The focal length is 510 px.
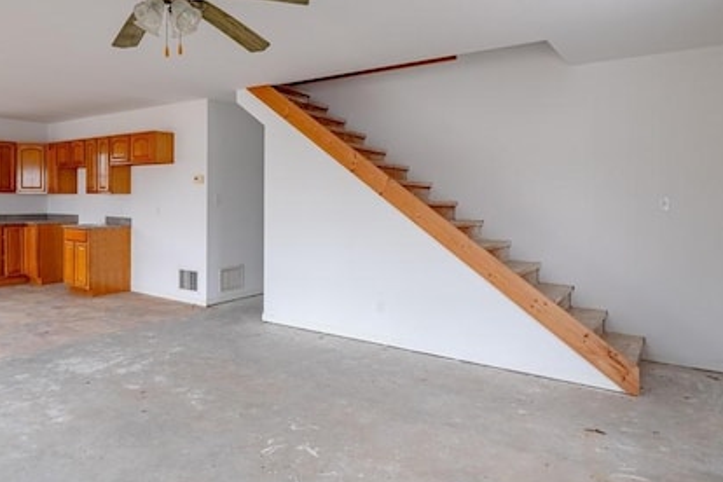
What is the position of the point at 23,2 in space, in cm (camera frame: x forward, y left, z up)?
(289, 209, 147)

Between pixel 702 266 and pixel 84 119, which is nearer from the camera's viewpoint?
pixel 702 266

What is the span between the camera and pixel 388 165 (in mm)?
5424

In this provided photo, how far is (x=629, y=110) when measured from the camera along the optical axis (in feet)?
14.7

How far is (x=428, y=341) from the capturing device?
4.63 m

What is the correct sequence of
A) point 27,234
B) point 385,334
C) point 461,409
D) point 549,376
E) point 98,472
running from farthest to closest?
point 27,234 > point 385,334 > point 549,376 > point 461,409 > point 98,472

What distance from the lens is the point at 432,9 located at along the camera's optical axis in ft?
10.6

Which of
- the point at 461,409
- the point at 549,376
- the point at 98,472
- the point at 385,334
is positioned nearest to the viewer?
the point at 98,472

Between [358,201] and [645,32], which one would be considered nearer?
[645,32]

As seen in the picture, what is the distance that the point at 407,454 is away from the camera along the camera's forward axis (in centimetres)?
279

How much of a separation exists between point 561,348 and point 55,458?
337 centimetres

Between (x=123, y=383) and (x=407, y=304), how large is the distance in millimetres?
2426

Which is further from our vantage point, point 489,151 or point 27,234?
point 27,234

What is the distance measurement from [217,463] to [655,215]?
387cm

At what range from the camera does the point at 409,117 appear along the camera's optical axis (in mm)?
5469

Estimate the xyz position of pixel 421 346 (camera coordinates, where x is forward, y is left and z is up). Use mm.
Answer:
(4660, -507, -915)

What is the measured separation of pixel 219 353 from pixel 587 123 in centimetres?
378

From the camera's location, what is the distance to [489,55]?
4961mm

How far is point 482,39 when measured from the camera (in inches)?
152

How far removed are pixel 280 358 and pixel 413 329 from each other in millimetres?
1215

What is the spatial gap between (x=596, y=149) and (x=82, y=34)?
429cm

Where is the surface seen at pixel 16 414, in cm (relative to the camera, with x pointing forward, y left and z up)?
(304, 211, -106)

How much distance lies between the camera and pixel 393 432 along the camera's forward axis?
305 centimetres
